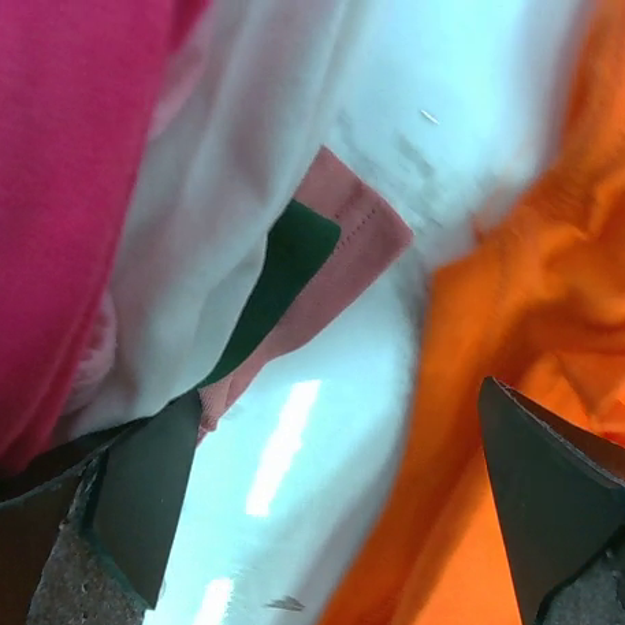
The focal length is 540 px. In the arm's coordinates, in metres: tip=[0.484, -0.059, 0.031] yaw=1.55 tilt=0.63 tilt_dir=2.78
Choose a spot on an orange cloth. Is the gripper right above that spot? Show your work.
Orange cloth: at (614, 300)
Spot straight below the gripper: (323, 375)
Error right in the image: about 0.077 m
Error up in the image: about 0.026 m
Image right, in the arm's axes = (cos(yaw), sin(yaw)) = (cos(1.55), sin(1.55)) = (0.021, 1.000)
Image up, in the arm's axes = (-sin(yaw), cos(yaw)) = (-1.000, 0.021)
Move = error right * image right + error up * image up = 0.077 * (0.021, 1.000) + 0.026 * (-1.000, 0.021) = (-0.024, 0.078) m
New position = tip + move = (0.484, -0.059) + (-0.024, 0.078) = (0.460, 0.019) m
Distance to move = sqrt((-0.024)^2 + 0.078^2) = 0.082 m
Lined up (within 0.02 m)? 0.082 >= 0.02, so no
